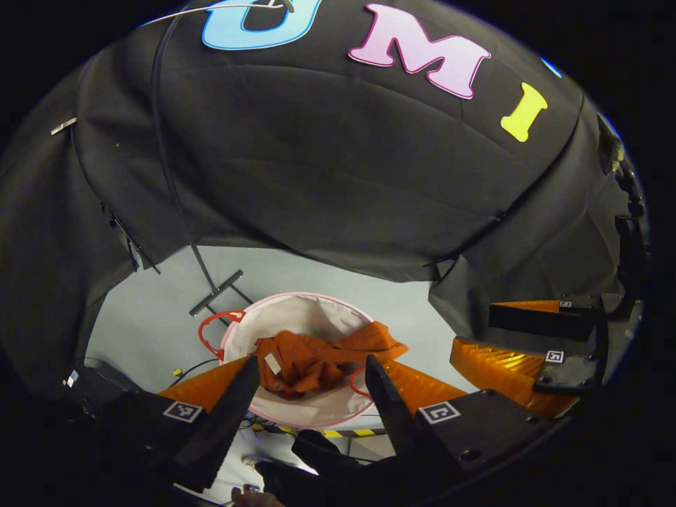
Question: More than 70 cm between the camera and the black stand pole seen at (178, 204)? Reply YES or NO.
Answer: NO

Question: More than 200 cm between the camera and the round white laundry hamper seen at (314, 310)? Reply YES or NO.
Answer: NO

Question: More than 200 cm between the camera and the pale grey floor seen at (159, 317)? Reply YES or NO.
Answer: NO

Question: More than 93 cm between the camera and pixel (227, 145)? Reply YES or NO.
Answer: NO

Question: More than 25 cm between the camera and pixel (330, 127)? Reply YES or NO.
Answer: YES

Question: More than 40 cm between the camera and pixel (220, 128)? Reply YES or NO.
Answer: YES

